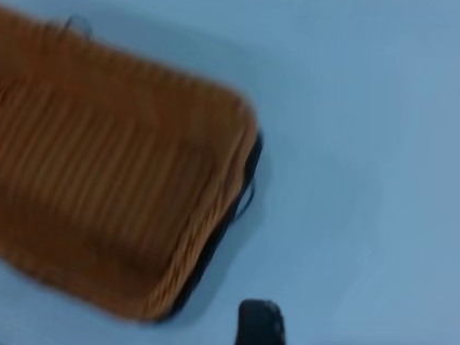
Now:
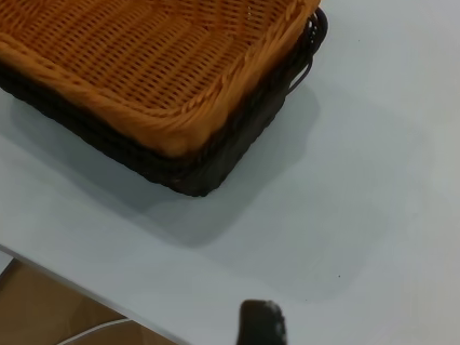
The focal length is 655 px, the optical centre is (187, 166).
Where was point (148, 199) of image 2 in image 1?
hidden
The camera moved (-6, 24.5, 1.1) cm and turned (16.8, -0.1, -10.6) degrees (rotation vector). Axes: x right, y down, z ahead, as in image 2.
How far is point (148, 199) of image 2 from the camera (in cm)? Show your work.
Match in image 1: hidden, so can't triangulate
Estimated depth ~ 49.4 cm
